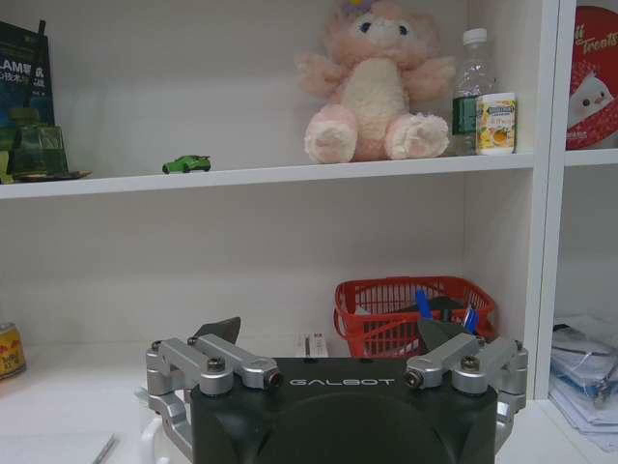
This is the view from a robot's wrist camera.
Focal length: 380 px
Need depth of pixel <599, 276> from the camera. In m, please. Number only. 0.743
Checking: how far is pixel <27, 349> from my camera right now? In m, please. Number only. 0.792
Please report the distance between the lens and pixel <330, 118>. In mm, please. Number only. 507
